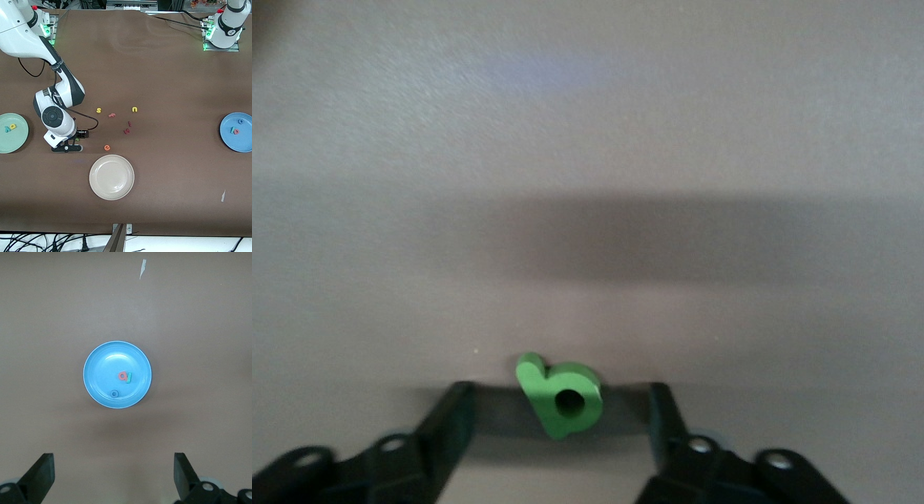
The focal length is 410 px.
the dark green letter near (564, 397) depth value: 0.15 metres
